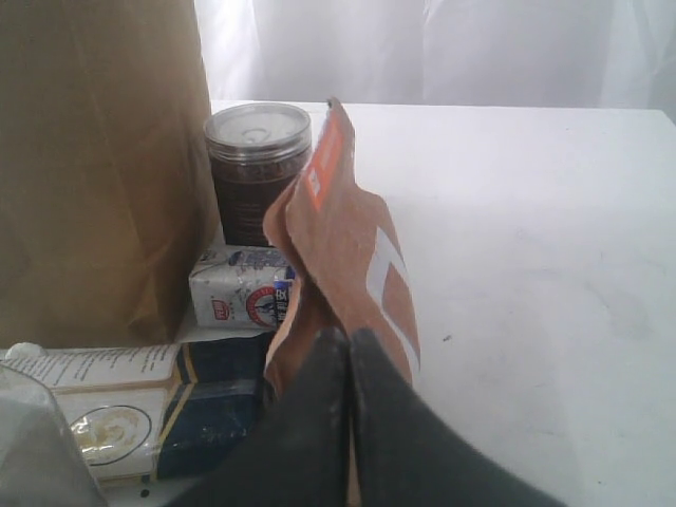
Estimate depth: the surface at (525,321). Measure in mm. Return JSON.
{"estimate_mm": 373}
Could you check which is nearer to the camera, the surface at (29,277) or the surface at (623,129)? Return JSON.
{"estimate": "surface at (29,277)"}
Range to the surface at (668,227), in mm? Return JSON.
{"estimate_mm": 466}
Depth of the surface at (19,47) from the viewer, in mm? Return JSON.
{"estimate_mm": 242}
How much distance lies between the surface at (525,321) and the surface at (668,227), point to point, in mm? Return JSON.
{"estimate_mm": 197}
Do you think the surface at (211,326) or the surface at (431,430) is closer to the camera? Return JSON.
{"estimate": "surface at (431,430)"}
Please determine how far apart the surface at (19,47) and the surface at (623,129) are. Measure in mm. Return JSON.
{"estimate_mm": 653}
